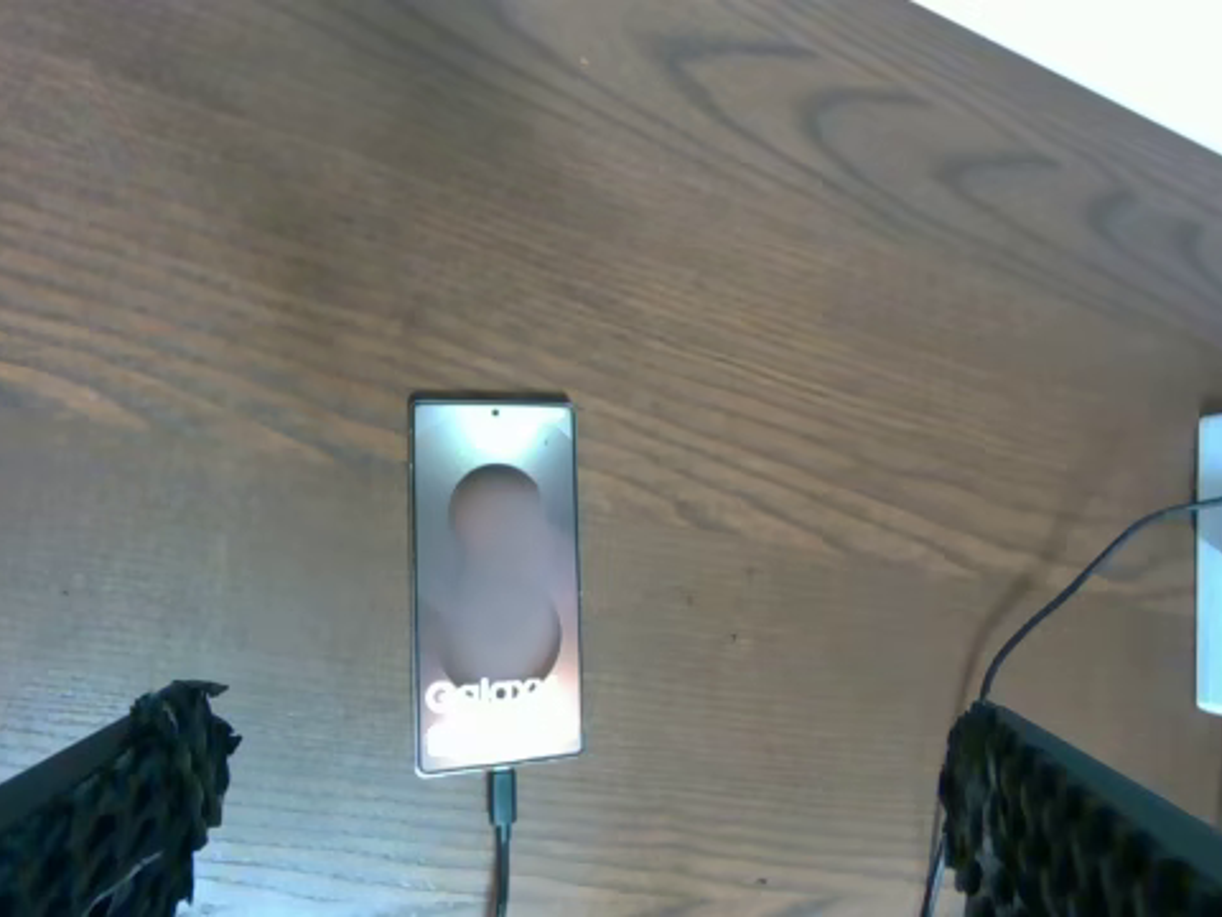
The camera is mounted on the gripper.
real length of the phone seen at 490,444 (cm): 16
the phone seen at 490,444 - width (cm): 8
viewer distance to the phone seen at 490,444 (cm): 38
